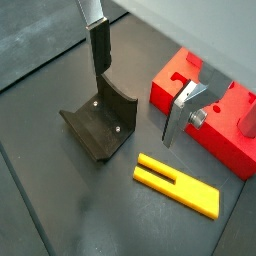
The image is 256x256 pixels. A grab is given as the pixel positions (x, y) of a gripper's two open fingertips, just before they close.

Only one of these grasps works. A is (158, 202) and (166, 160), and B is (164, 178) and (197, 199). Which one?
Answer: A

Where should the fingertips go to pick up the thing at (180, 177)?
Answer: [[170, 206], [177, 167]]

